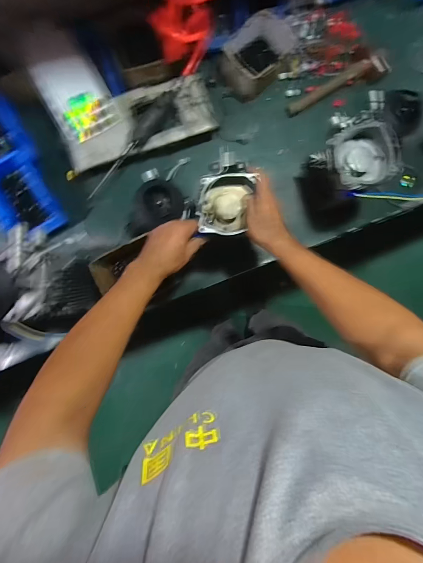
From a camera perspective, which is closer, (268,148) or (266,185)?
(266,185)

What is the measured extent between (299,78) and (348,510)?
0.849 meters

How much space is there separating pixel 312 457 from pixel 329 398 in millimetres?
60

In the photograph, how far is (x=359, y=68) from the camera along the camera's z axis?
69.3cm

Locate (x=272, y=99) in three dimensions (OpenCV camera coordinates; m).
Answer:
(0.160, -0.479, 0.715)

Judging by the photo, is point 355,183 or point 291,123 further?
point 291,123

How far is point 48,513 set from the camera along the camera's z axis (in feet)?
0.752

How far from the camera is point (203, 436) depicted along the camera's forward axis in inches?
9.87

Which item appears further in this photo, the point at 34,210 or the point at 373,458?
the point at 34,210

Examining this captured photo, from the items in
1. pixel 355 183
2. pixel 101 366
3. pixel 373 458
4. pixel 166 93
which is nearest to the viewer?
pixel 373 458

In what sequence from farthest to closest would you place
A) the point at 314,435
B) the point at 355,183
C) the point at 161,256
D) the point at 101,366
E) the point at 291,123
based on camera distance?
the point at 291,123, the point at 355,183, the point at 161,256, the point at 101,366, the point at 314,435

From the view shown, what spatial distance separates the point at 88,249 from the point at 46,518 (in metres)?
0.603

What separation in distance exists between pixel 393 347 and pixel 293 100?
64.7 centimetres

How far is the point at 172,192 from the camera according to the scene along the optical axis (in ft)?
1.981

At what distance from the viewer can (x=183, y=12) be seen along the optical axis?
1.774 ft

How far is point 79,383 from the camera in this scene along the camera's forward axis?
0.357 m

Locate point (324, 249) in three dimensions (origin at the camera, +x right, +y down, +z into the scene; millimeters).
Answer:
(534, -159, 1334)

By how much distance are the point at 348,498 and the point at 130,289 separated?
1.121ft

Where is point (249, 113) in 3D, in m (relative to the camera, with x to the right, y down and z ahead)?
(0.100, -0.441, 0.718)

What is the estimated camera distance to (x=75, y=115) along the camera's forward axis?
629mm

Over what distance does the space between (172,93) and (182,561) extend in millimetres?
771

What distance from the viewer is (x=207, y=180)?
0.517m

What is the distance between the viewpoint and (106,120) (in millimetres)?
662
